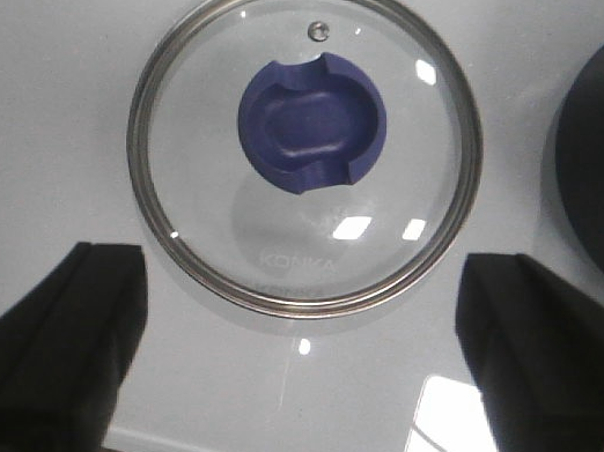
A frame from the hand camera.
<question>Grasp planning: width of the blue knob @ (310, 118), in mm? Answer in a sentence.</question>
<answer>Measured across, the blue knob @ (310, 118) comes to 59mm.</answer>
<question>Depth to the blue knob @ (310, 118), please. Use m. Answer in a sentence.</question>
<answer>The blue knob @ (310, 118) has a depth from the camera of 0.23m.</answer>
